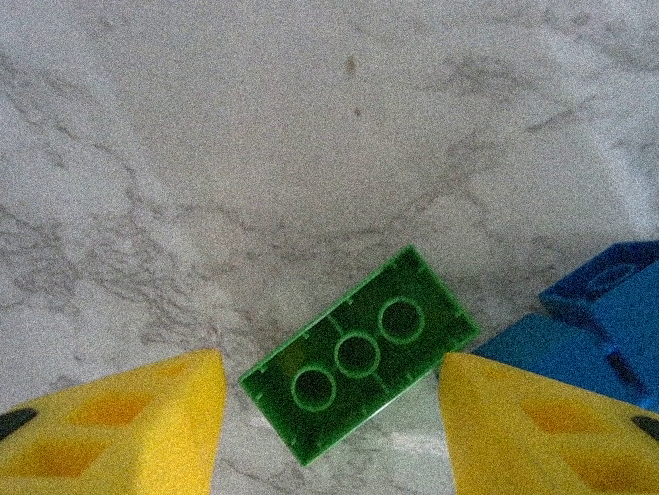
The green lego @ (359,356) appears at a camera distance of 12.3 centimeters.
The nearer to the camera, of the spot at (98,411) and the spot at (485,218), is the spot at (98,411).
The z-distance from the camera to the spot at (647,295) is 10.0 centimeters.
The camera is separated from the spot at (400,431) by 13.3 centimeters.
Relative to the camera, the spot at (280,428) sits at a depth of 11.6 centimeters.
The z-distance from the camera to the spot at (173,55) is 14.5 centimeters.
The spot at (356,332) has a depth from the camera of 11.5 centimeters.
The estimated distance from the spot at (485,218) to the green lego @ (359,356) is 6.2 centimeters.
